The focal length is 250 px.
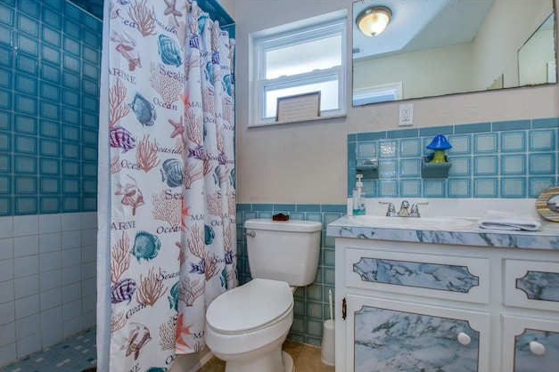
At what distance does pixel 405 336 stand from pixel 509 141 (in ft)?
3.49

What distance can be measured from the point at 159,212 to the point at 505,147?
5.49ft

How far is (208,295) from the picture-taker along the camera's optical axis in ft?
4.60

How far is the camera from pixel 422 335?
0.91 m

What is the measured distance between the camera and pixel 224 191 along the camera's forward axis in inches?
59.4

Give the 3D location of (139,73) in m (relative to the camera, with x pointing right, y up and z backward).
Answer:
(-0.58, 0.47, -1.02)

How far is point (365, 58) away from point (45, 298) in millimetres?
2420

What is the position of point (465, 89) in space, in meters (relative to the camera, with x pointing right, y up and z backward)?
(0.97, 0.50, -1.29)

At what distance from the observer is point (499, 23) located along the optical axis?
4.14ft

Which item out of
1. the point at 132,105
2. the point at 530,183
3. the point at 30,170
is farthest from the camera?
the point at 30,170

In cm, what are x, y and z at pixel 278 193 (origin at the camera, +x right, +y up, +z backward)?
(-1, -5, -165)

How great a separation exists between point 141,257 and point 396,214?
1239mm

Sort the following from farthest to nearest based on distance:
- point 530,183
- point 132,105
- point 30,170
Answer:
point 30,170, point 530,183, point 132,105

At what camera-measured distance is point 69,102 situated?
1645 mm

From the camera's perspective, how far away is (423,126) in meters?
1.34

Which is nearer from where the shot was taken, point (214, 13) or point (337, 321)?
point (337, 321)

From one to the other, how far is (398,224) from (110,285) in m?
1.22

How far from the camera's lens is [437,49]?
1349mm

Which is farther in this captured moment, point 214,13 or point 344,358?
point 214,13

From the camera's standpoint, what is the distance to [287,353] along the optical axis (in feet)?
4.83

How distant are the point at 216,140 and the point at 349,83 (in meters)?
0.87

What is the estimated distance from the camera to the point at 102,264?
36.1 inches
